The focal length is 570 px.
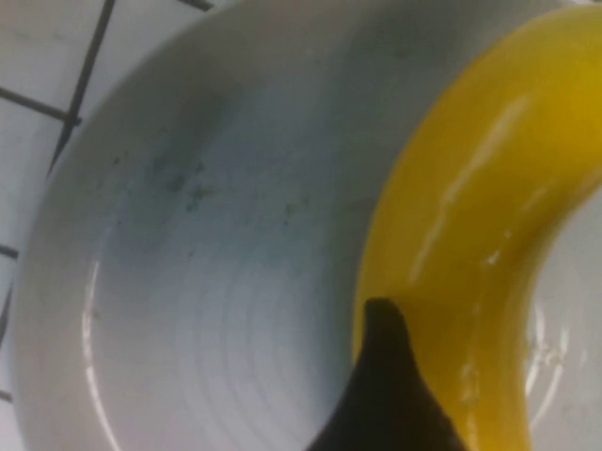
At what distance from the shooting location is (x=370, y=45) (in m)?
0.152

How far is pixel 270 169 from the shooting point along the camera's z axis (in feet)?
0.515

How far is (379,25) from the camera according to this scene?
15.0 centimetres

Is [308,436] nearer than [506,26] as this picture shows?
No

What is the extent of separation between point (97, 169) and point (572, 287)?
13.4 centimetres

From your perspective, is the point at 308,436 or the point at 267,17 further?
the point at 308,436

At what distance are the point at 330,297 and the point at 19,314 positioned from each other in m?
0.083

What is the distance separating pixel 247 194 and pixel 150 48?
0.149ft

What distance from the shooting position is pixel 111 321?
0.524 feet

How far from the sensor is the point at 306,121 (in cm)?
15.6

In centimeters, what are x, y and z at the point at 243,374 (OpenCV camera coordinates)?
(-1.6, 3.9, 16.4)

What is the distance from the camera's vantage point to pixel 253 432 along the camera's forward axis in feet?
0.543

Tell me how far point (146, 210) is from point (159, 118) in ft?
0.083

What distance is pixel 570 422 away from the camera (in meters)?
0.167

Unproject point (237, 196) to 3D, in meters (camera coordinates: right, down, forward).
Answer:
(-0.017, -0.011, 0.158)

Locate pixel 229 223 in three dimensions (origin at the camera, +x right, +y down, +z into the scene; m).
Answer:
(-0.019, -0.004, 0.158)

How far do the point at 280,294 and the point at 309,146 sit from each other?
0.042 m

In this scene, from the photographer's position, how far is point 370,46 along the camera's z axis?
0.152 metres

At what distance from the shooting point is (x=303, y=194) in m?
0.158
